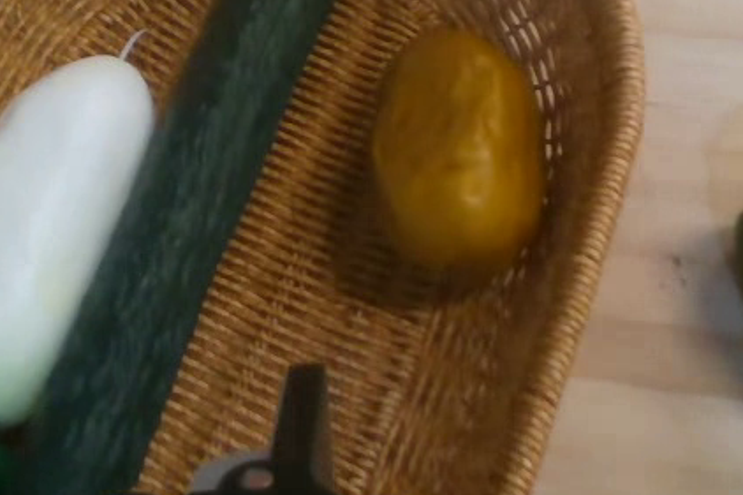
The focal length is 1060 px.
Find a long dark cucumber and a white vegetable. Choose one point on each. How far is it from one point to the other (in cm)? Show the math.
Long dark cucumber: pixel (94, 420), depth ≈ 32.2 cm
White vegetable: pixel (20, 238), depth ≈ 33.6 cm
Offset across the image ≈ 6.1 cm
Depth offset = 33.6 − 32.2 = 1.4 cm
Distance = √(offset across the image² + depth offset²) = √(6.1² + 1.4²) = 6.3 cm
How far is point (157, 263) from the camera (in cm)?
34.2
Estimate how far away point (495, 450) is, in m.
0.306
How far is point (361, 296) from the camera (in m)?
0.383
